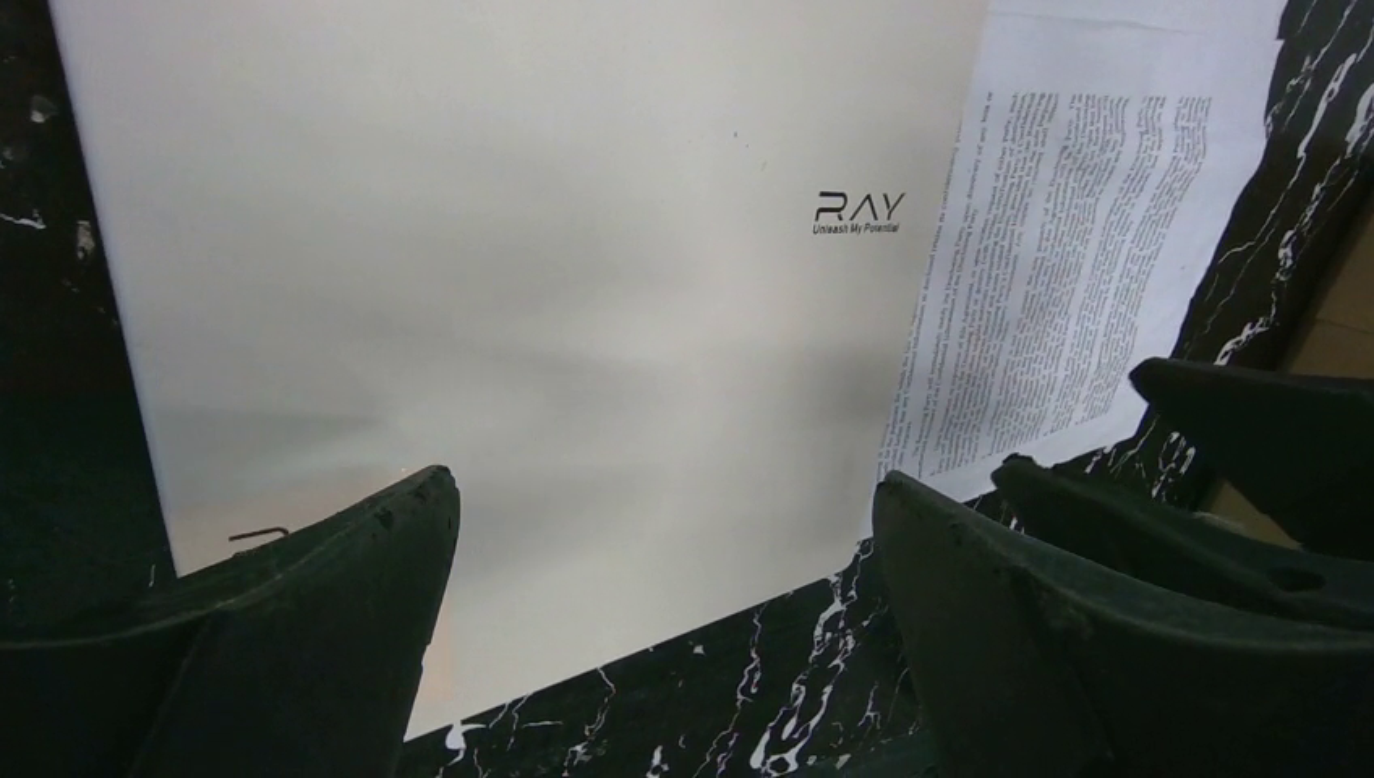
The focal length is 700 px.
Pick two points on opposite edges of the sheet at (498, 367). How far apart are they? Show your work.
Physical size ~ 23.5 cm
Endpoints: (133, 367), (896, 367)
Apparent size = 896 - 133 = 763 px
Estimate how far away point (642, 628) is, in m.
0.263
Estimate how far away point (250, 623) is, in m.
0.076
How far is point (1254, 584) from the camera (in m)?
0.159
